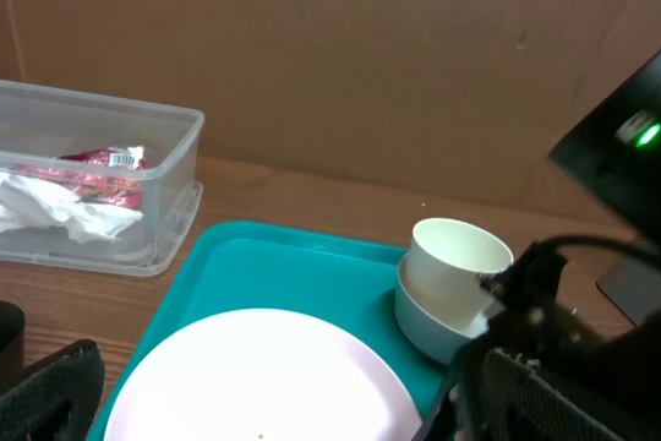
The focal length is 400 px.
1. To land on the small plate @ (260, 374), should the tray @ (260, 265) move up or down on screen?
down
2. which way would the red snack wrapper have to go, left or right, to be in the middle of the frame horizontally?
right
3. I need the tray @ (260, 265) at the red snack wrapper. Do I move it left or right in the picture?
left
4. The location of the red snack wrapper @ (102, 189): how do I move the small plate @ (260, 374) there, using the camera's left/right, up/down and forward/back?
left: 13.2 centimeters, up: 13.2 centimeters, forward: 4.7 centimeters
